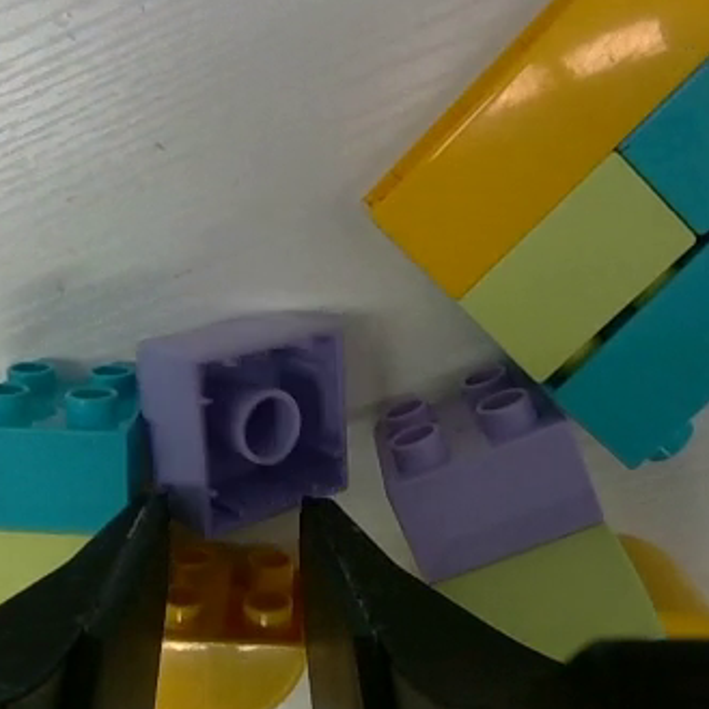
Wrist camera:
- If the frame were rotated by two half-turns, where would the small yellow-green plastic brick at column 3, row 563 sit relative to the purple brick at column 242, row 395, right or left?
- left
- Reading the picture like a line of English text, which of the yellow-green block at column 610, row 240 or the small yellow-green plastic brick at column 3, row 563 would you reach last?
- the yellow-green block
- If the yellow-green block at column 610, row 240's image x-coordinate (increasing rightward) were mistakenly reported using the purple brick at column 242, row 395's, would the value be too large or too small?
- too small
